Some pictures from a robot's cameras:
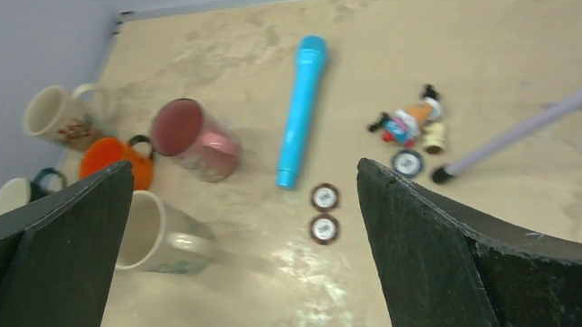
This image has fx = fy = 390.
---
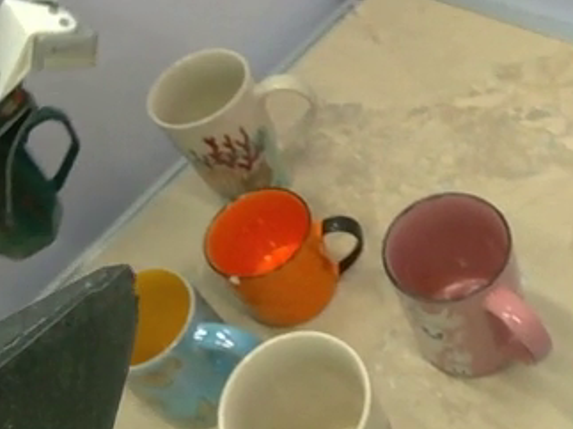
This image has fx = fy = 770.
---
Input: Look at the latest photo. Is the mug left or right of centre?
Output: right
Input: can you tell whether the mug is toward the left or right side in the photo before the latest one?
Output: left
